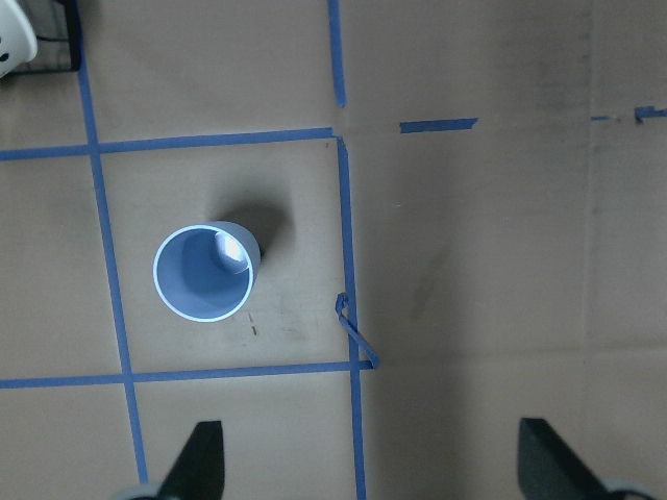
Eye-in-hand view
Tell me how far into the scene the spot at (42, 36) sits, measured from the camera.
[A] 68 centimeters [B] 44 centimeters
B
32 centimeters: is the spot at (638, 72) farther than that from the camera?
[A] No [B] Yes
B
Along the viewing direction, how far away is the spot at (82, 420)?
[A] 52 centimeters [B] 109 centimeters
A
